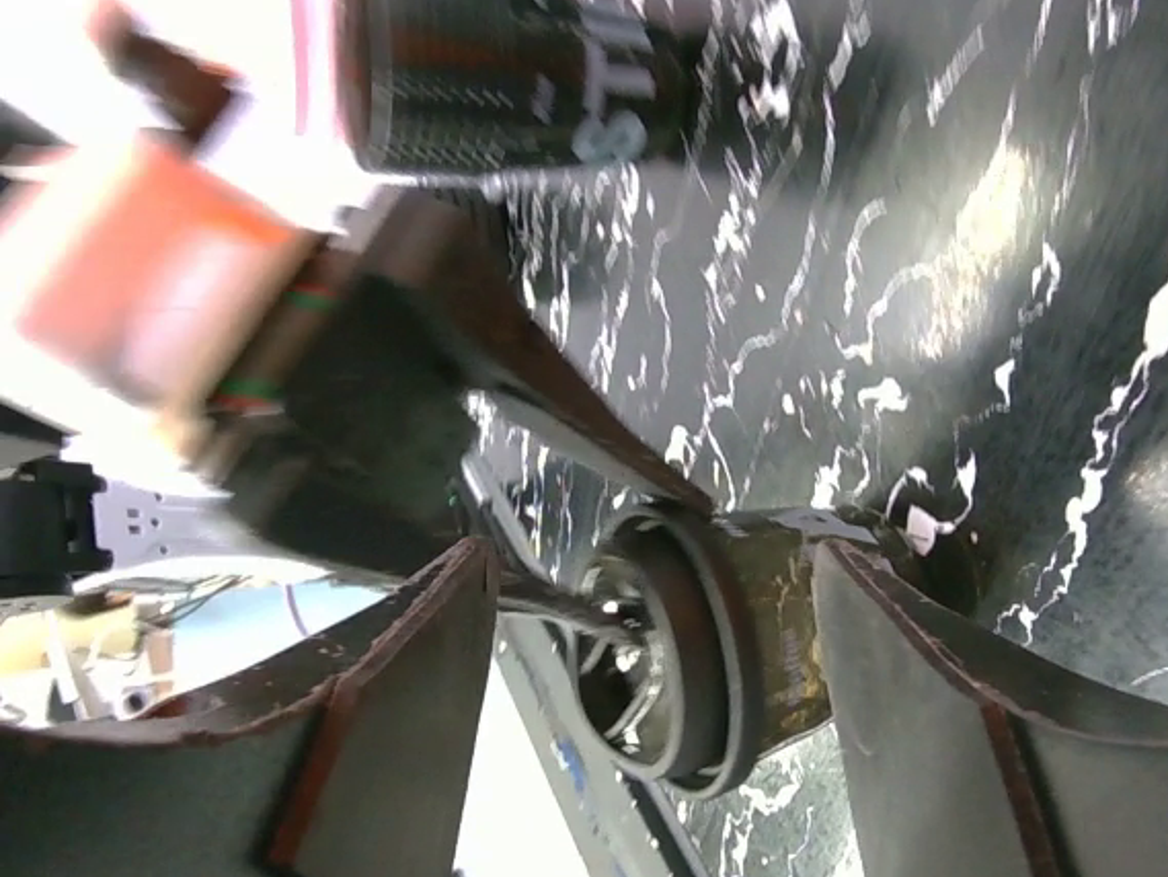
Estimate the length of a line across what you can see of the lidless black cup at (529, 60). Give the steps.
Physical span ≈ 14.3 cm
Edge pixels: (339, 60), (682, 60)
Span in the image = 682 - 339 = 343 px
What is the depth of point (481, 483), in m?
0.71
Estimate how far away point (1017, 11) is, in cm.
22.2
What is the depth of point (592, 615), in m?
0.23
